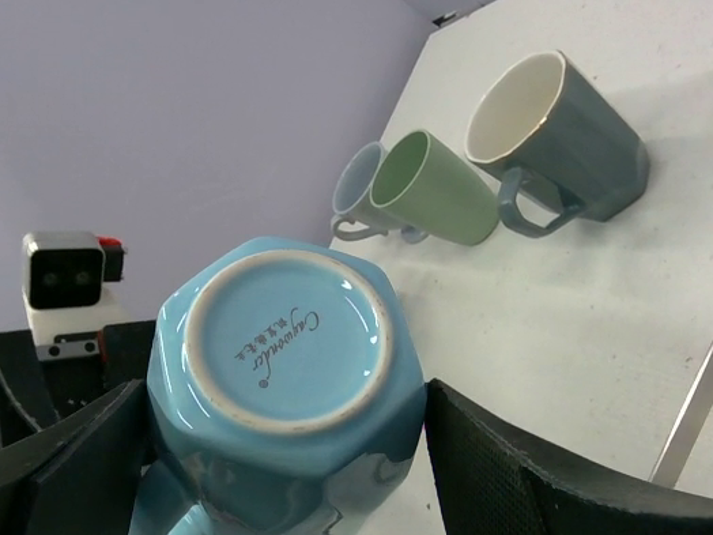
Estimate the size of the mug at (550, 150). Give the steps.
True size ≈ 12.5 cm
Edges: (500, 78), (600, 221)
Apparent size = √((600 − 500)² + (221 − 78)²) = 174 px
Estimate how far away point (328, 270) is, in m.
0.129
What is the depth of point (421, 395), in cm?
12.5
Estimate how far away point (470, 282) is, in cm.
49.5
